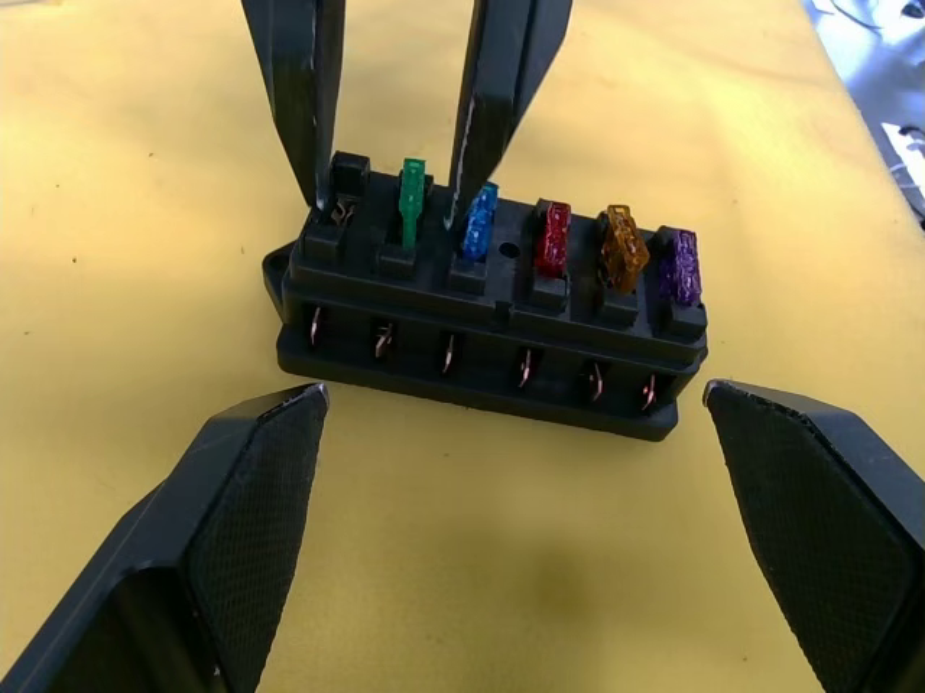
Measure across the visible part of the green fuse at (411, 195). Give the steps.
Physical size ≈ 1.9 cm
Edges: (409, 249), (414, 159)
Size in the image = √((414 − 409)² + (249 − 159)²) = 90 px
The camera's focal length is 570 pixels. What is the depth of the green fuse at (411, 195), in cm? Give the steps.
Depth = focal length × physical size ÷ size in the image = 570 × 1.9 ÷ 90 = 12.0 cm
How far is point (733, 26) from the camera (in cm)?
28.3
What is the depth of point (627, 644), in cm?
10.6
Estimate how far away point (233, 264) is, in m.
0.147
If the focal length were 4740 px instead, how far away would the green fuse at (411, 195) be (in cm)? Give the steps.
Depth = focal length × physical size ÷ size in the image = 4740 × 1.9 ÷ 90 = 100.1 cm
